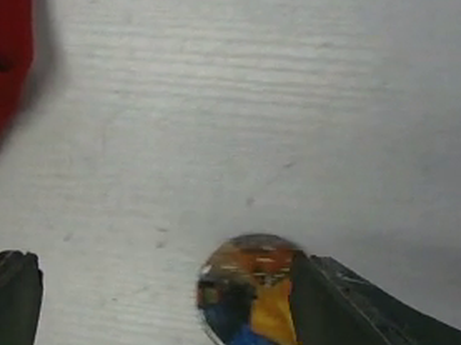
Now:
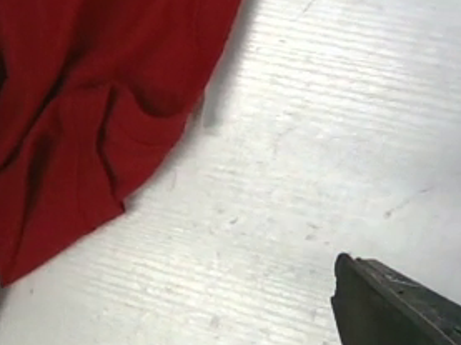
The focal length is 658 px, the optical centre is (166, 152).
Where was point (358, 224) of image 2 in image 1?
[216, 219]
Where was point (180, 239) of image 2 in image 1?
hidden
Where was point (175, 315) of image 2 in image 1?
out of view
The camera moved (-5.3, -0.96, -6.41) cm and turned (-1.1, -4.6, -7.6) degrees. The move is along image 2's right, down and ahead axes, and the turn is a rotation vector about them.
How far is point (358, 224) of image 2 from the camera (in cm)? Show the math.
Same point in image 1: (216, 219)
Lens distortion: small
Corrected for the turn = (216, 219) rotated by (1.1, 4.6, 7.6) degrees = (261, 216)
Shift in x = 261 - 358 = -97 px
Pixels from centre = 261 - 166 = 95 px
Depth = (focal length * move right - pixels from centre * move ahead) / shift = (658 * (-5.3) - 95 * (-6.41)) / (-97) = (-3487.4 - (-608.95)) / (-97) = -2878.45 / (-97) = 29.7 cm
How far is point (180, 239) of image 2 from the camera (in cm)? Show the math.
Same point in image 1: hidden, so can't triangulate
Estimated depth ≈ 32.3 cm
